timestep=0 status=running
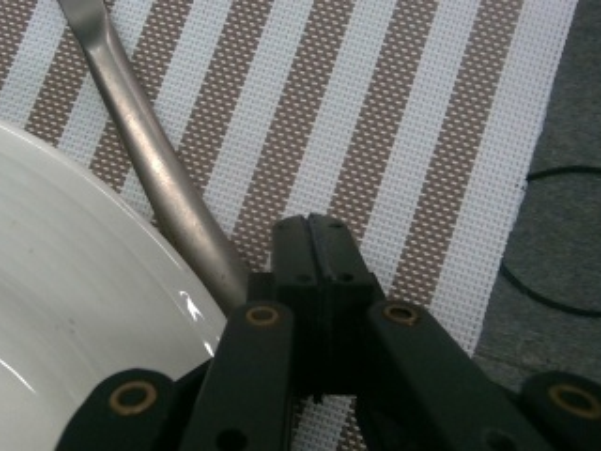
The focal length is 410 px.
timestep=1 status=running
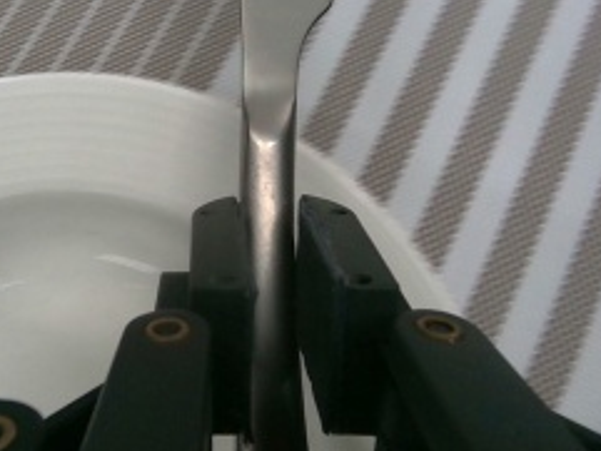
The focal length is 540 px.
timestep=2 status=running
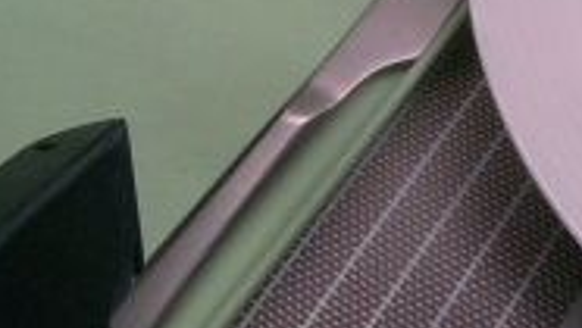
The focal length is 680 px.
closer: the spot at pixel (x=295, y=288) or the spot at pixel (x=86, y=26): the spot at pixel (x=295, y=288)
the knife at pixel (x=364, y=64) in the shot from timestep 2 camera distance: 19.0 cm
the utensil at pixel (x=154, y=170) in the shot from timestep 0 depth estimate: 11.0 cm
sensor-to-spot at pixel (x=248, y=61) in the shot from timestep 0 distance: 11.8 cm
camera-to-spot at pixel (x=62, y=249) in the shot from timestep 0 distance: 7.7 cm
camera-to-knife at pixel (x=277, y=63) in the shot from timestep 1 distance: 10.1 cm
